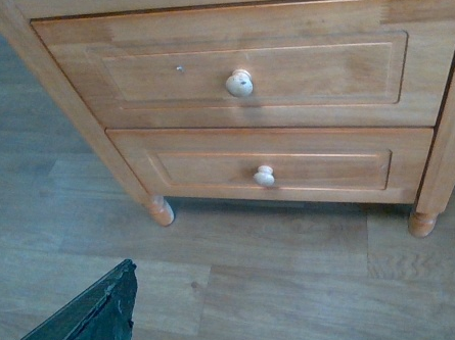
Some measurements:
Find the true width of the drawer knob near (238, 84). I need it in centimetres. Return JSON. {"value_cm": 2.3}
